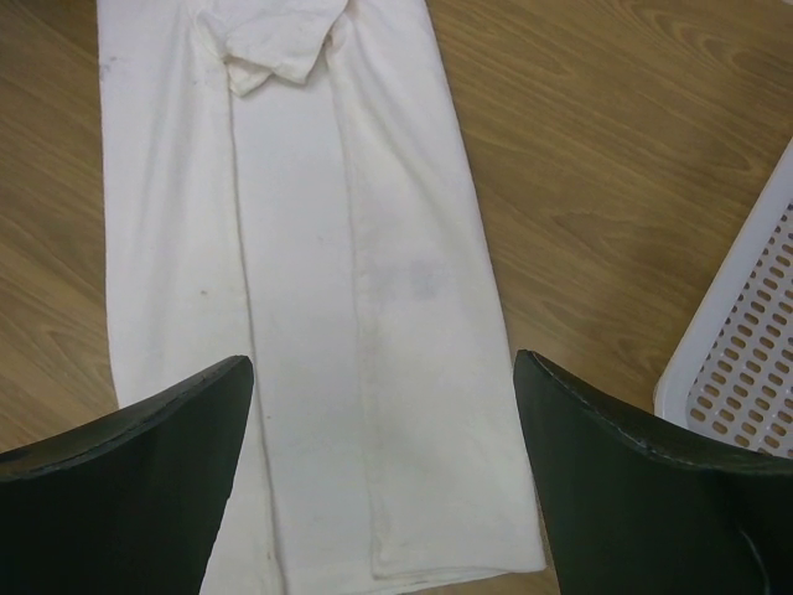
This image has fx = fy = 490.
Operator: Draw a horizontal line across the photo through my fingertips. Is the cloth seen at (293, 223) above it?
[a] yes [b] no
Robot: [a]
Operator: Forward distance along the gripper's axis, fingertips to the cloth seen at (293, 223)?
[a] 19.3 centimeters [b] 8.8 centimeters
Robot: [a]
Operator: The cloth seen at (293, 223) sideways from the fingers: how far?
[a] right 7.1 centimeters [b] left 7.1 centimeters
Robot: [b]
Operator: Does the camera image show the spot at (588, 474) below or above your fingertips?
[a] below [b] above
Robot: [a]
